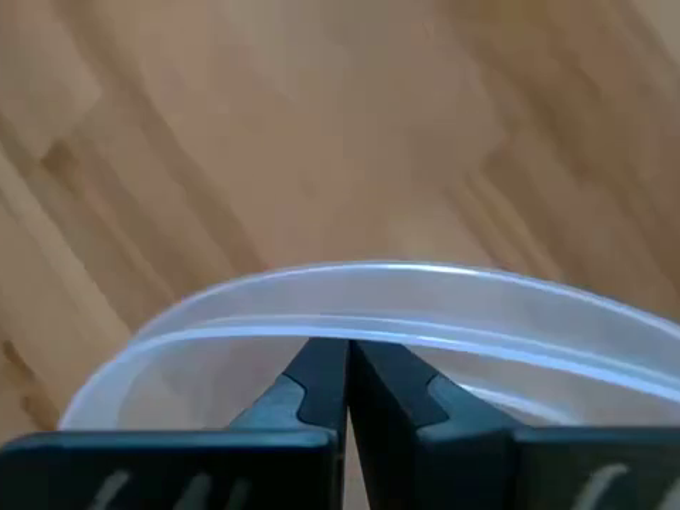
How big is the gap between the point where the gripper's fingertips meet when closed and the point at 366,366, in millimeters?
26

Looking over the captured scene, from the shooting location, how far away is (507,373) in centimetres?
13.6

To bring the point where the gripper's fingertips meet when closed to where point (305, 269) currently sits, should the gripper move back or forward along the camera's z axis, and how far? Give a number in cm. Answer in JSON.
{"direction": "forward", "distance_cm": 2.5}

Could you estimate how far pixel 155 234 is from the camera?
0.473ft

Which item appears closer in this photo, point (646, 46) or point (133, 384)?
point (646, 46)

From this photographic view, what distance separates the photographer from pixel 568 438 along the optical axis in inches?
1.45

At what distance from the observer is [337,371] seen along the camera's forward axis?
77 mm

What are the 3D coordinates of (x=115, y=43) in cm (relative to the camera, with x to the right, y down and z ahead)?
(-7.0, -6.6, 13.9)

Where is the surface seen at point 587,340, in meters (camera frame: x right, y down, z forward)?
(0.066, 0.023, 0.127)

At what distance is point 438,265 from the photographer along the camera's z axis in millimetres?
129

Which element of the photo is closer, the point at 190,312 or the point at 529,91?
the point at 529,91

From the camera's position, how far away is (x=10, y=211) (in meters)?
0.152

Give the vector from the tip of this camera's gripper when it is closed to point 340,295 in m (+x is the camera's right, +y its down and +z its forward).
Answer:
(-0.003, -0.007, 0.025)

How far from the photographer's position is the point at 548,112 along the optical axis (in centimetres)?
12.1

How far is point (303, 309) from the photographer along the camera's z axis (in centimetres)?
13.7

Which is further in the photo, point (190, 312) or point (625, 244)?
point (190, 312)

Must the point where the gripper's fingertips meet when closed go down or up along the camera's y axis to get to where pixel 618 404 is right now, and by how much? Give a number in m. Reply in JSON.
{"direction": "down", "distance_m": 0.022}

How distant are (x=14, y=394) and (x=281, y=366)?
10.5cm

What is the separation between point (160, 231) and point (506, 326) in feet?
0.351

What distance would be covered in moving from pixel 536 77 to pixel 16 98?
0.526 feet

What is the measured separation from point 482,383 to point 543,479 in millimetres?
105

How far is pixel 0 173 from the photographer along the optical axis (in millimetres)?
151

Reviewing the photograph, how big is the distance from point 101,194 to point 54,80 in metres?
0.040

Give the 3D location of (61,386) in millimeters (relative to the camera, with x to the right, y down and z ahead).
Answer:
(-99, 47, 157)
